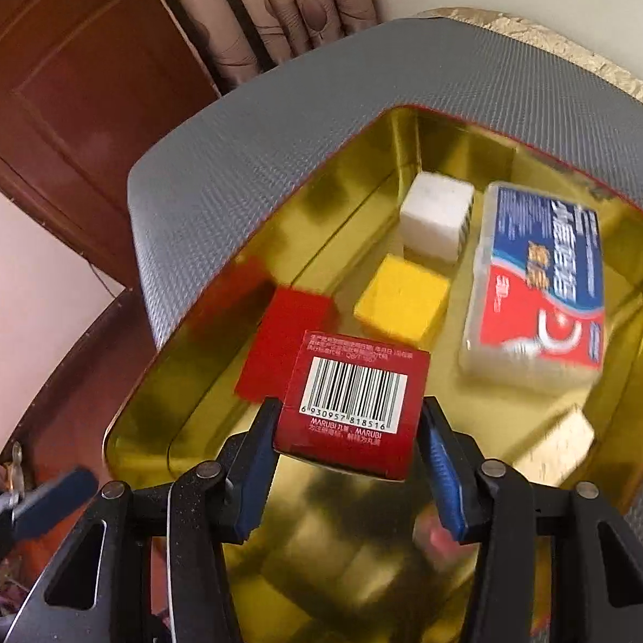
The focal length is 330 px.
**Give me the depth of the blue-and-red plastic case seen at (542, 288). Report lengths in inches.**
4.5 inches.

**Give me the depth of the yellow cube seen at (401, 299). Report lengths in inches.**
5.2 inches.

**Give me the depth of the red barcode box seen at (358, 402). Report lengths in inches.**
4.0 inches.

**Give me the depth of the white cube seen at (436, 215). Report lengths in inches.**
5.6 inches.

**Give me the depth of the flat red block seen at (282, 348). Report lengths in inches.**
6.0 inches.

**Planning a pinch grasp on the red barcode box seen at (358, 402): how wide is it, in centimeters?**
4.4 centimeters.

